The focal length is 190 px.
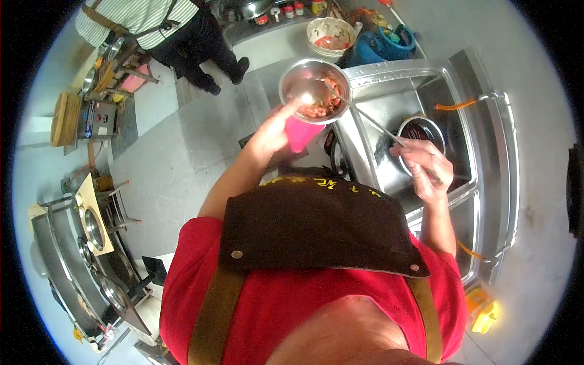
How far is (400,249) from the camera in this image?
0.628 ft

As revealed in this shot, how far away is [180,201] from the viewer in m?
1.39

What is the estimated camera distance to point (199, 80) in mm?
1144

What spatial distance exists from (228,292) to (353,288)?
4.58 inches

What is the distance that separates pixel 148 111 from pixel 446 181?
199.6 centimetres

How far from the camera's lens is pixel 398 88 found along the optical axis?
667 millimetres

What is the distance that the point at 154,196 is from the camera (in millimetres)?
1339

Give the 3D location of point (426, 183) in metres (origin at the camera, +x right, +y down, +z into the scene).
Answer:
(0.189, -0.012, 0.225)

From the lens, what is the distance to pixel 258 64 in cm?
114.5

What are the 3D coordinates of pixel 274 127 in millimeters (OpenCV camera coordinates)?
(-44, -126, 356)

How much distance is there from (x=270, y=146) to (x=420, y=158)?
279mm

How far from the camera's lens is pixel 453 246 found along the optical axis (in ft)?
0.90

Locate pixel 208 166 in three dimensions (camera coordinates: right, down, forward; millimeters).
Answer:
(-680, -189, 1320)

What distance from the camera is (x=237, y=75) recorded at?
115.6 cm

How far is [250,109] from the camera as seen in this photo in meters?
1.22
